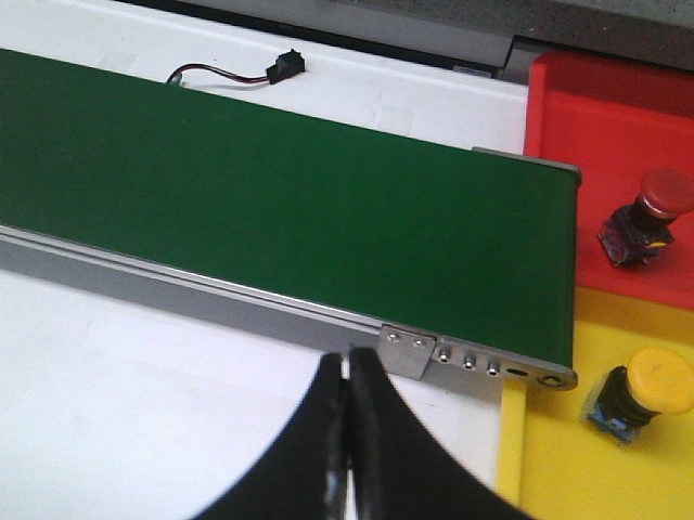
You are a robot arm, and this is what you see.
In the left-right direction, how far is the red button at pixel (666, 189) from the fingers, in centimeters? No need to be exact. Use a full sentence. The lateral offset of the red button at pixel (666, 189) from the gripper fingertips is 21 centimeters right.
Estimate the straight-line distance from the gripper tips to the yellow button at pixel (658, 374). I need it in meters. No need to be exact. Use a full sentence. Distance from the claw tips to the yellow button at pixel (658, 374) is estimated at 0.25 meters.
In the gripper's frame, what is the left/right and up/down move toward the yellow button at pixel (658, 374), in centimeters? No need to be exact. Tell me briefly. It's 17 centimeters right and 10 centimeters down.
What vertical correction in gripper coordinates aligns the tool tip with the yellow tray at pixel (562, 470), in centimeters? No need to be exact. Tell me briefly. Shift 18 centimeters down.
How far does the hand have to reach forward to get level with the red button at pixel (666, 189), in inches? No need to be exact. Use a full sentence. The forward distance from the fingertips along the gripper's axis to the red button at pixel (666, 189) is 10 inches.
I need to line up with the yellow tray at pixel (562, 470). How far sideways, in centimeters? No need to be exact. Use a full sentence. The side-to-side move that centers the gripper on the yellow tray at pixel (562, 470) is 13 centimeters right.
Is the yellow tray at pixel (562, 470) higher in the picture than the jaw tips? No.
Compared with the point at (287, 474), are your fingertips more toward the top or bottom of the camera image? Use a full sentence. The fingertips are closer to the top edge than the point at (287, 474).
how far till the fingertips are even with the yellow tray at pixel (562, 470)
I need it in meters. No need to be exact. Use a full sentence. The along-axis distance from the fingertips to the yellow tray at pixel (562, 470) works out to 0.17 meters.
